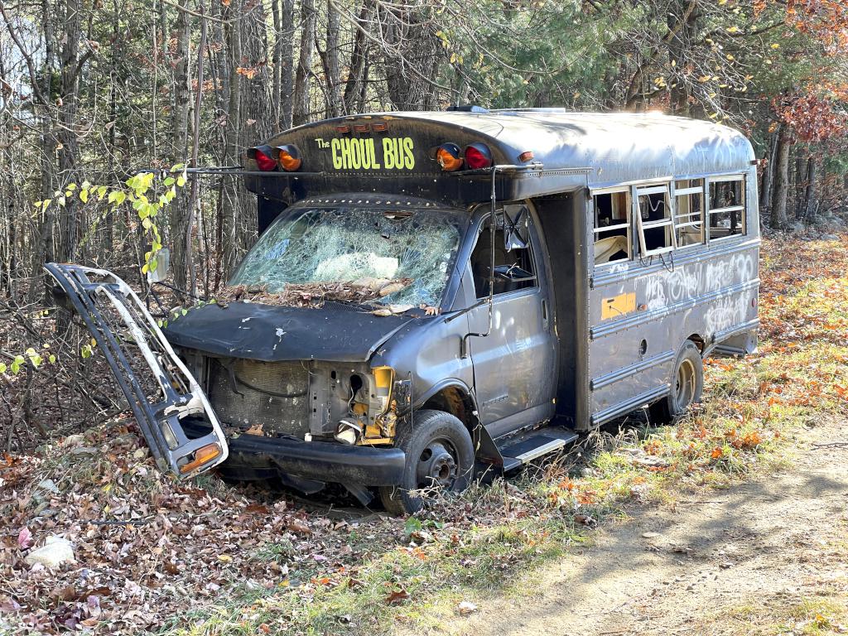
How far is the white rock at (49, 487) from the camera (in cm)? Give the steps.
Opposite edges: (37, 484), (58, 490)
Real size ≈ 14.1 cm
Size in the image = √((58 − 37)² + (490 − 484)²) = 22 px
Focal length ≈ 890 px
Distance from the camera = focal length × real size / size in the image = 890 × 14.1 / 22 = 570.4 cm
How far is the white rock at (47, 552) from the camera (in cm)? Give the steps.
Opposite edges: (25, 557), (75, 557)
Real size ≈ 27.1 cm
Size in the image = 75 − 25 = 50 px
Distance from the camera = focal length × real size / size in the image = 890 × 27.1 / 50 = 482.4 cm
